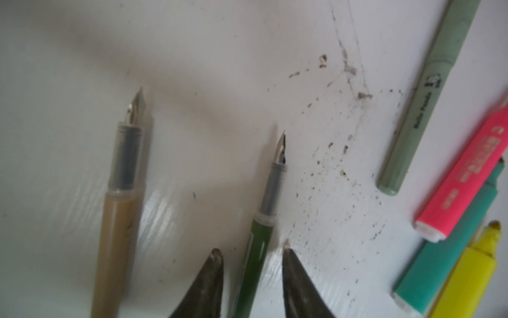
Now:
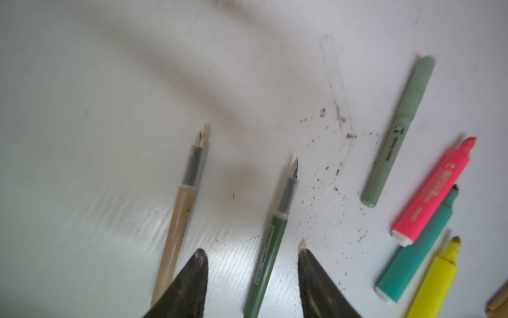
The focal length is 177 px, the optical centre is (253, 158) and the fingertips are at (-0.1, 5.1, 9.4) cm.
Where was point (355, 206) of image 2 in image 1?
[369, 194]
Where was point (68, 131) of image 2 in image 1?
out of view
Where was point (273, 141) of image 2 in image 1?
[250, 109]
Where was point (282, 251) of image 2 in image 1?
[271, 266]
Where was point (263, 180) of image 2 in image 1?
[238, 168]
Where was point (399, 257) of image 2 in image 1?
[424, 254]
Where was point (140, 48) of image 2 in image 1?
out of view
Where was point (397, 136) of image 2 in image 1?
[431, 91]
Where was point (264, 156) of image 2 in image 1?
[237, 133]
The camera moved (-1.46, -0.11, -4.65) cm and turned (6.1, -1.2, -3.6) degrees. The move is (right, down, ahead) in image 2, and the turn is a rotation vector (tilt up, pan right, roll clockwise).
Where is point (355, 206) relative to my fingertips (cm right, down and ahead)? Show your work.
Same point in image 1: (369, 194)
Lens distortion: small
Without the rotation = (369, 194) rotated by (-6.1, 1.2, 3.6) degrees = (375, 223)
Shift in x = 375 - 355 = 20 px
Pixels from centre = 375 - 253 = 122 px
Depth = (focal length × move right - pixels from centre × move ahead) / shift = (177 × (-1.46) - 122 × (-4.65)) / 20 = (-258.42 - (-567.3)) / 20 = 308.88 / 20 = 15.4 cm
Right of the camera ≈ 8.9 cm
Down from the camera ≈ 3.8 cm
From the fingertips = (right, down, depth) - fingertips = (8.9, 3.8, 15.4) - (-0.1, 5.1, 9.4) = (9.0, -1.3, 6.0) cm
Would the fingertips close on that exact spot? no
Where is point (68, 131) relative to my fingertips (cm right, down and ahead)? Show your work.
Same point in image 1: out of view, so can't triangulate
Depth by eye ≈ 11.7 cm
Right of the camera = (x - centre x) × depth / focal length = (68 - 253) × 11.7 / 177 = -12.2 cm
Down from the camera = (y - centre y) × depth / focal length = (131 - 158) × 11.7 / 177 = -1.8 cm
From the fingertips = (right, down, depth) - fingertips = (-12.2, -1.8, 11.7) - (-0.1, 5.1, 9.4) = (-12.1, -6.9, 2.3) cm
Would the fingertips close on that exact spot? no
